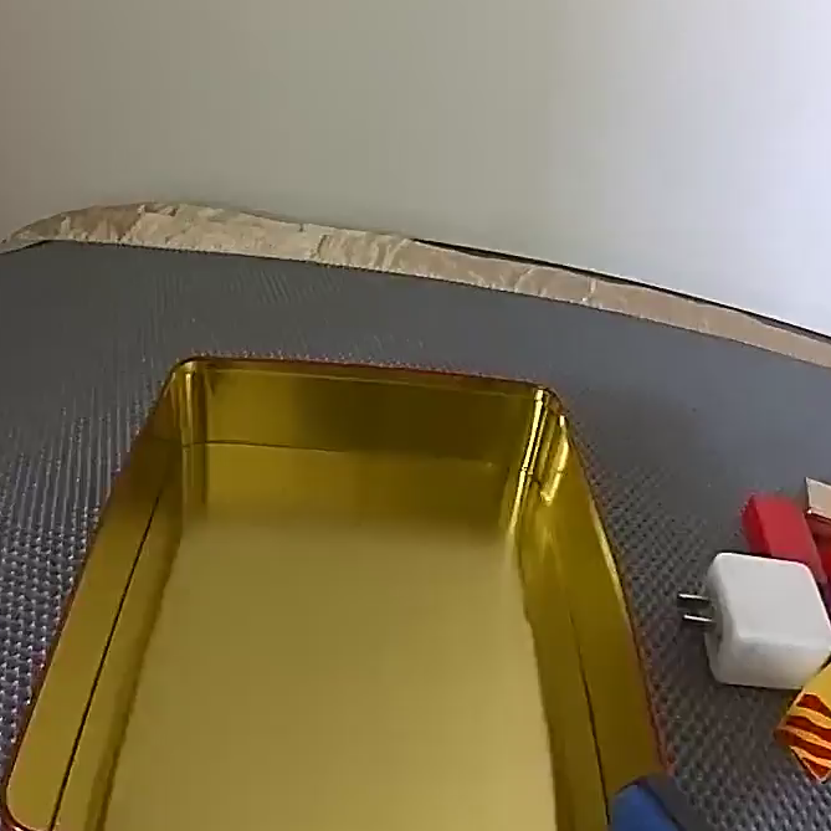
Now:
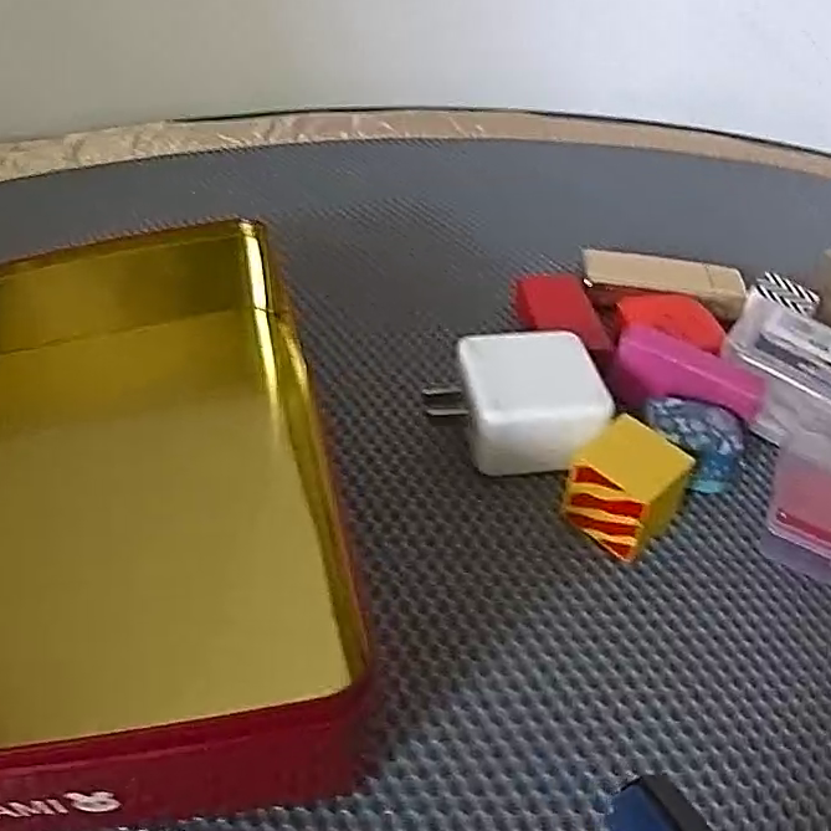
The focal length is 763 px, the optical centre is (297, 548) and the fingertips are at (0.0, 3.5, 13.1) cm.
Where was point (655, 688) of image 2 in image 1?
out of view
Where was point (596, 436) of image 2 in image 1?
[820, 667]
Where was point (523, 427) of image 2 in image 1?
[764, 649]
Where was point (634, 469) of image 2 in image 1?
out of view
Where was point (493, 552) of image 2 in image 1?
[719, 754]
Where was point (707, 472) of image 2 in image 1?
out of view
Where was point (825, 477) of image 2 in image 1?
out of view
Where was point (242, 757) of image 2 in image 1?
out of view
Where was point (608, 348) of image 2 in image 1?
[826, 583]
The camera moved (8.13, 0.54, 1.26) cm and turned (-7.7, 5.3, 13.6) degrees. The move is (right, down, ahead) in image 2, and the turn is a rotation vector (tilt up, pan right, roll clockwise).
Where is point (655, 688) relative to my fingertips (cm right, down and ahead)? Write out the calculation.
Match in image 1: out of view, so can't triangulate
Depth by eye ≈ 22.9 cm
Right of the camera ≈ 11.8 cm
Down from the camera ≈ 4.6 cm
From the fingertips = (right, down, depth) - fingertips = (11.8, 4.6, 22.9) - (0.0, 3.5, 13.1) = (11.8, 1.1, 9.8) cm
Between the fingers? no
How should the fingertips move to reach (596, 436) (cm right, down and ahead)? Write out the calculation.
Match in image 1: (820, 667)
Lens distortion: too large to triangulate
Depth by eye ≈ 25.5 cm
Right of the camera ≈ 10.7 cm
Down from the camera ≈ -4.0 cm
From the fingertips = (right, down, depth) - fingertips = (10.7, -4.0, 25.5) - (0.0, 3.5, 13.1) = (10.7, -7.5, 12.4) cm
Between the fingers? no
